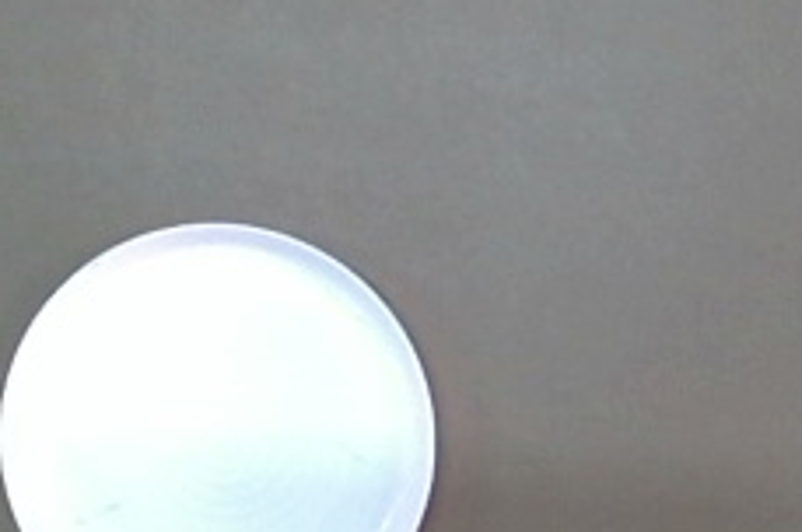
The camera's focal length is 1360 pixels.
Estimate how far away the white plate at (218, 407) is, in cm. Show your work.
Actual span ~ 18.5 cm
Edges: (1, 441), (432, 441)
Apparent span = 432 - 1 = 431 px
Distance = focal length * actual span / apparent span = 1360 * 18.5 / 431 = 58.4 cm
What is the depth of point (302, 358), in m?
0.577
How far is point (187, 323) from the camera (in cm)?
57.8
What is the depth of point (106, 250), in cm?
58.6
